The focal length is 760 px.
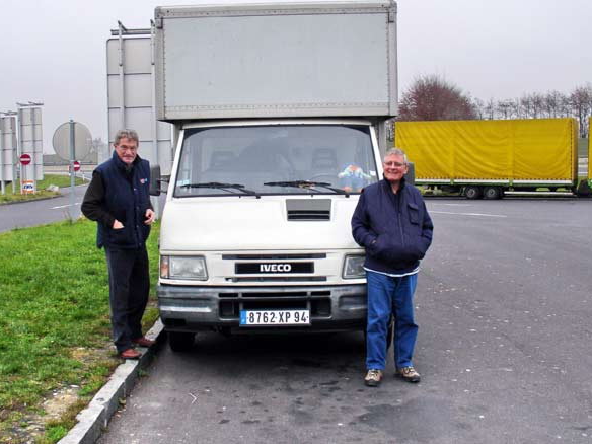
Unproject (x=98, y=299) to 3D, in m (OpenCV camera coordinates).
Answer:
(-2.29, 0.90, 8.84)

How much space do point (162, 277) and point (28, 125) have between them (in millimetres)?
32223

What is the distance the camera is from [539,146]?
113ft

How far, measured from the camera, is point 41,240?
1520 centimetres

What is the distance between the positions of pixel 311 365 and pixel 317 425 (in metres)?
1.60

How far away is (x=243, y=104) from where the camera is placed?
7.36 metres

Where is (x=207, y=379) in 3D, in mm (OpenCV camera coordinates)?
(-738, 1311, 6336)

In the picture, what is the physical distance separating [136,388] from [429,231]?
2.65m

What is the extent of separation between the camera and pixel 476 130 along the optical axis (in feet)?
117

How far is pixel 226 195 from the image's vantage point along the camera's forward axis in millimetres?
6810

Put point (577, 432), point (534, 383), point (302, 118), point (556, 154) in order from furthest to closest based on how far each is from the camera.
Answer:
point (556, 154) → point (302, 118) → point (534, 383) → point (577, 432)

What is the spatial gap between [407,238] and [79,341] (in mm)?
3183

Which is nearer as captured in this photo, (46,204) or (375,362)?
(375,362)

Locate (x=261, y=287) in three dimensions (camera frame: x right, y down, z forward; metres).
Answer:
(-0.28, 0.53, 6.14)

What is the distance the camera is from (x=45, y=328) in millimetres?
7264

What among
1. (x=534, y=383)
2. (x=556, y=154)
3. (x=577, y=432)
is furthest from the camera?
(x=556, y=154)

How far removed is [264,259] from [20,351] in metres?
2.21

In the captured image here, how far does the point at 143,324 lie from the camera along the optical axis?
7921 mm

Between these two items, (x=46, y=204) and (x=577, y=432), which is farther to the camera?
(x=46, y=204)

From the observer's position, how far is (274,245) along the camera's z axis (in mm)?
6123

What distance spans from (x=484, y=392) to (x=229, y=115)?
345cm

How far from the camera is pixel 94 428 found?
15.9 feet
